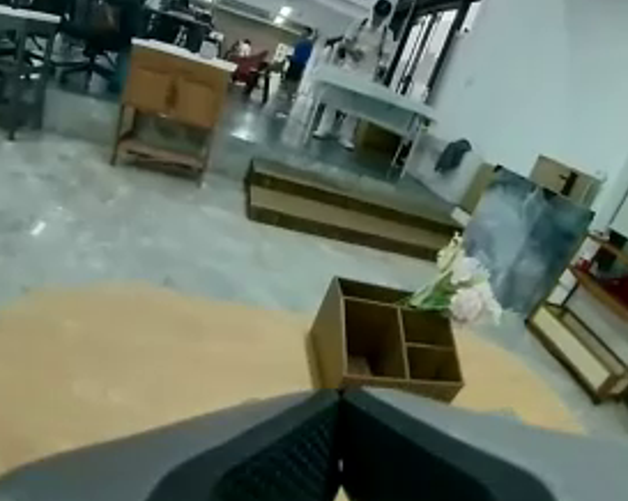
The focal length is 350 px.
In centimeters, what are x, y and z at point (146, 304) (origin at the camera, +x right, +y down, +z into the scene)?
(-24.0, 8.1, 47.6)

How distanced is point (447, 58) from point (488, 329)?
11.022ft

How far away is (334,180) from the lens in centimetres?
241.1

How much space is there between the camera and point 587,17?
171.8 cm

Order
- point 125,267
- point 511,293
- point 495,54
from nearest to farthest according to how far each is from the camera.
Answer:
point 125,267
point 511,293
point 495,54

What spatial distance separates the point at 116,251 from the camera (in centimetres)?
123.2

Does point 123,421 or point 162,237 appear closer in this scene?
point 123,421

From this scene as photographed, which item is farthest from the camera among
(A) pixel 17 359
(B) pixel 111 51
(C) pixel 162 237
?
(B) pixel 111 51

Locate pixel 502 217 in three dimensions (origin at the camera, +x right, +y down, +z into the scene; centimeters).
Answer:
(108.1, -17.6, 183.6)

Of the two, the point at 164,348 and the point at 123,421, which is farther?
the point at 164,348

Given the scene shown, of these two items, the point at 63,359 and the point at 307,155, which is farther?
the point at 307,155

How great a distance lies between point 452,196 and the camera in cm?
283.3

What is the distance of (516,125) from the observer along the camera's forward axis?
2.352 m

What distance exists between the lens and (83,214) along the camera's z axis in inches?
52.76

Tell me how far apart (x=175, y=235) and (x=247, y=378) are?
3.897 ft

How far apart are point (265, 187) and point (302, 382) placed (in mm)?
1725

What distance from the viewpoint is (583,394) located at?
1387mm

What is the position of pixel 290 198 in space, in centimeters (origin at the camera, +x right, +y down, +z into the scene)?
(-14.0, -31.1, 207.8)

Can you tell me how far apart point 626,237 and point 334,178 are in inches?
76.33

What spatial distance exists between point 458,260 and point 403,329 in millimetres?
136

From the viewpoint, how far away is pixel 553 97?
2036mm

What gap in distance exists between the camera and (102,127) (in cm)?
198.4

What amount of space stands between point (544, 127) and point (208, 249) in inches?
93.07
